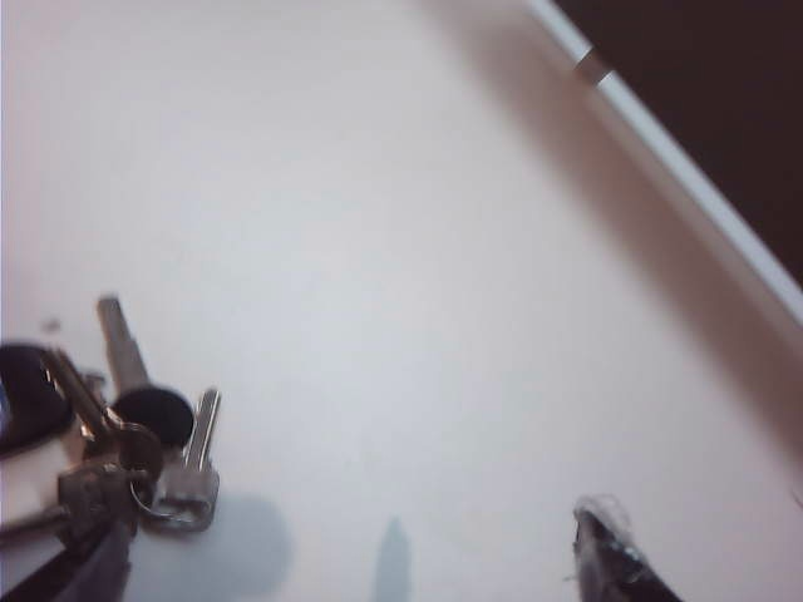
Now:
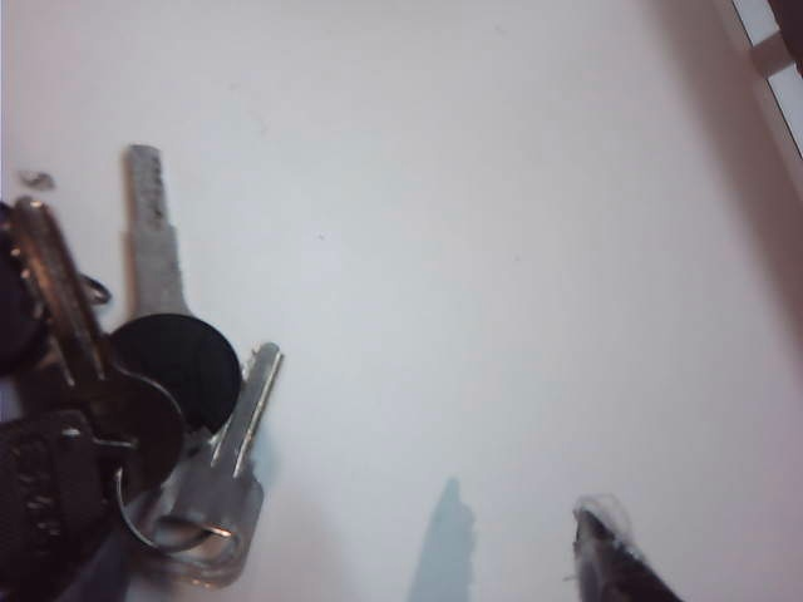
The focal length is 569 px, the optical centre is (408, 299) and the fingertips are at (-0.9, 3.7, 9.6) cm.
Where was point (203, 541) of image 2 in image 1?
[187, 508]
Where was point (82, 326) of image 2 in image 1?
[92, 407]
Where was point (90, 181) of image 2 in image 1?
[81, 322]
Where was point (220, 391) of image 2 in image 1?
[181, 424]
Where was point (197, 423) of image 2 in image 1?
[170, 442]
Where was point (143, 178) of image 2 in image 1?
[110, 315]
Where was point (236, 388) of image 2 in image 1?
[190, 418]
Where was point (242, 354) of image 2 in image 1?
[193, 398]
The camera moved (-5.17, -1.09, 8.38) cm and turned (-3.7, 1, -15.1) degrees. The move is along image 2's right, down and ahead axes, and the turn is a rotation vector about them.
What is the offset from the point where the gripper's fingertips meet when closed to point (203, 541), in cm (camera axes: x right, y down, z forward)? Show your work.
Match in image 1: (187, 508)
Lens distortion: small
With the camera's turn undone = (187, 508) rotated by (3.7, -1, 15.1) degrees = (138, 404)
Shift in y = 404 - 541 = -137 px
Pixels from centre = 404 - 299 = 105 px
Depth = (focal length · move down - pixels from centre · move ahead) / shift = (569 · (-1.09) - 105 · 8.38) / (-137) = (-620.21 - 879.9) / (-137) = -1500.11 / (-137) = 10.9 cm
Right of the camera = (x - centre x) · depth / focal length = (203 - 408) · 10.9 / 569 = -3.9 cm
Down from the camera = (y - centre y) · depth / focal length = (541 - 299) · 10.9 / 569 = 4.6 cm
Offset = (right, down, depth) - fingertips = (-3.9, 4.6, 10.9) - (-0.9, 3.7, 9.6) = (-3.0, 0.9, 1.3) cm
If I closed now, would that point be between the fingertips? maybe
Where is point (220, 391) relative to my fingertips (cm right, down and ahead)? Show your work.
Match in image 1: (181, 424)
Lens distortion: small
With the camera's turn undone = (181, 424) rotated by (3.7, -1, 15.1) degrees = (152, 323)
Shift in x = 152 - 220 = -68 px
Pixels from centre = 152 - 408 = -256 px
Depth = (focal length · move right - pixels from centre · move ahead) / shift = (569 · (-5.17) - (-256) · 8.38) / (-68) = (-2941.73 - (-2145.28)) / (-68) = -796.45 / (-68) = 11.7 cm
Right of the camera = (x - centre x) · depth / focal length = (220 - 408) · 11.7 / 569 = -3.9 cm
Down from the camera = (y - centre y) · depth / focal length = (391 - 299) · 11.7 / 569 = 1.9 cm
Offset = (right, down, depth) - fingertips = (-3.9, 1.9, 11.7) - (-0.9, 3.7, 9.6) = (-3.0, -1.8, 2.1) cm
If I closed now, would that point be between the fingertips? no
